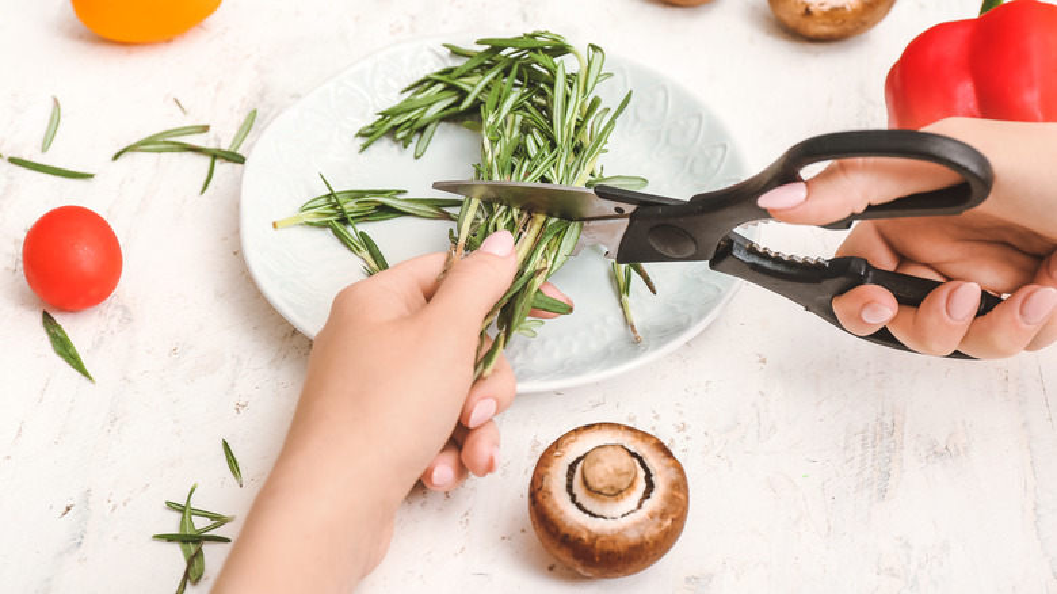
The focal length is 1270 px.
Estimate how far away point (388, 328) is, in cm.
40.9
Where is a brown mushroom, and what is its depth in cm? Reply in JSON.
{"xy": [607, 499], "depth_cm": 42.0}
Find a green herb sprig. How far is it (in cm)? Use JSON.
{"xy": [514, 148], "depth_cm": 53.3}
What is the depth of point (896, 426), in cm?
48.9
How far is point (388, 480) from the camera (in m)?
0.397
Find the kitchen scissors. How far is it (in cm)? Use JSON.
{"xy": [739, 208], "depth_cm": 42.4}
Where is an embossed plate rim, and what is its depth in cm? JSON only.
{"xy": [289, 176], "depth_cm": 54.2}
